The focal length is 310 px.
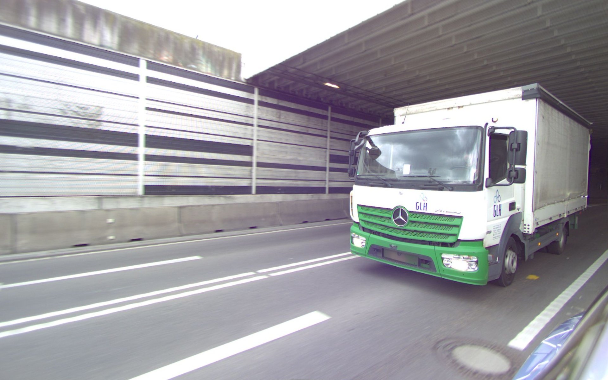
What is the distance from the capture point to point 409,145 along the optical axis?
6489 mm

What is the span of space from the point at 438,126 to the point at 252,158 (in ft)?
27.4

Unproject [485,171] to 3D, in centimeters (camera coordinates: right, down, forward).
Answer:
(245, -20, 415)

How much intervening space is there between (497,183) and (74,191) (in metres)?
9.82

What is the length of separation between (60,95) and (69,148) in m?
1.34

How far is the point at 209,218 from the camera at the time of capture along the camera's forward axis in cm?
961

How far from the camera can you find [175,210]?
8967 millimetres

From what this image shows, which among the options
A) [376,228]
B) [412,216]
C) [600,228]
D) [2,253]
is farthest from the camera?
[600,228]

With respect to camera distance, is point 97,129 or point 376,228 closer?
point 376,228

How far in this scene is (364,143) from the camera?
17.9 ft

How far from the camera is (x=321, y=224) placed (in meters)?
11.2

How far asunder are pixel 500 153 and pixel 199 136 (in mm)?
8824

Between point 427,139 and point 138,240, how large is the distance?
7415 millimetres

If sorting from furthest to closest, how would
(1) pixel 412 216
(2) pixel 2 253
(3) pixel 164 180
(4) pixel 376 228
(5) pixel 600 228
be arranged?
(5) pixel 600 228, (3) pixel 164 180, (2) pixel 2 253, (4) pixel 376 228, (1) pixel 412 216

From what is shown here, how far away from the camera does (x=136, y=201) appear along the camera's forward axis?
9.53m

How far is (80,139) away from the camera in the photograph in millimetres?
8592

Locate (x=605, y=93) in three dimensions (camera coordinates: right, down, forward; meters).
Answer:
(13.38, -3.90, 13.78)

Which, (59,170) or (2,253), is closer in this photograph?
(2,253)

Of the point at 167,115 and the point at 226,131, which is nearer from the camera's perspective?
the point at 167,115

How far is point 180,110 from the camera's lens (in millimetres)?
10281

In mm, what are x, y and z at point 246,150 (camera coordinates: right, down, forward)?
(-2010, -1314, 11916)

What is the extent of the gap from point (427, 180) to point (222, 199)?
819 cm

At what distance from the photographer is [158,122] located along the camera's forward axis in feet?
32.4
